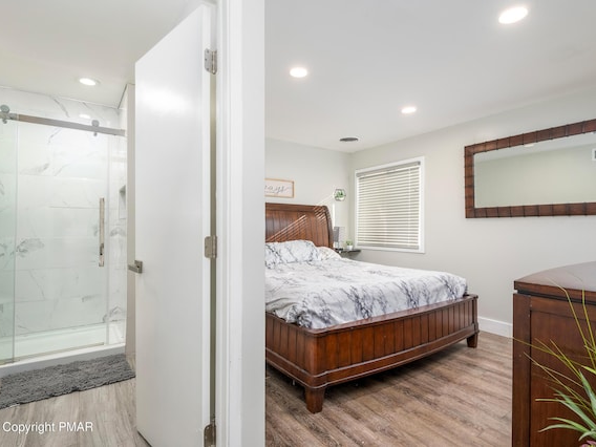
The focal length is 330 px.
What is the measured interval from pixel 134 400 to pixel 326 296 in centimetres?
151

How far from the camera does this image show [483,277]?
381cm

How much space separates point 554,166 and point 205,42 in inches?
138

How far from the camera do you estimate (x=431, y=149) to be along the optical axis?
436 centimetres

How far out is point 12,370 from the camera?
2.55 metres

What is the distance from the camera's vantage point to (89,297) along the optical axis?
3618mm

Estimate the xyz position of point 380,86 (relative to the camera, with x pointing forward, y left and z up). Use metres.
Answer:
(3.02, -0.76, 1.27)

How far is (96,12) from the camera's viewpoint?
1.97 m

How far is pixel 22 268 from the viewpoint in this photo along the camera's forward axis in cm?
329

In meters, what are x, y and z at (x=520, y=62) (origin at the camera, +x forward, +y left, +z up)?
(2.55, -1.74, 1.25)

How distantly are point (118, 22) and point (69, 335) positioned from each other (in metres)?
3.06

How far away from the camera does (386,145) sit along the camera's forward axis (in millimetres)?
5016

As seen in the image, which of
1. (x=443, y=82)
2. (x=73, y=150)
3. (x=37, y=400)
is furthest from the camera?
(x=73, y=150)

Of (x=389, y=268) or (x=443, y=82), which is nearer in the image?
(x=443, y=82)

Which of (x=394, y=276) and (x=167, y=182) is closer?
(x=167, y=182)

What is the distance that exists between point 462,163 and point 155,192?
364 cm

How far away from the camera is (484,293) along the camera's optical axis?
3.80m

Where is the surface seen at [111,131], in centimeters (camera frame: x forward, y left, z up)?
(315, 180, 89)

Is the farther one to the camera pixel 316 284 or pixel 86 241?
pixel 86 241

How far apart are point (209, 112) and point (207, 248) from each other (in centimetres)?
55

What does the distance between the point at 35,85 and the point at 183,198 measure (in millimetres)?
2841

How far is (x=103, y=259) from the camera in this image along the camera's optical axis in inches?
128

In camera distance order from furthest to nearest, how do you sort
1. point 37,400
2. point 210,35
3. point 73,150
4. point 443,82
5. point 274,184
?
point 274,184 > point 73,150 > point 443,82 > point 37,400 > point 210,35
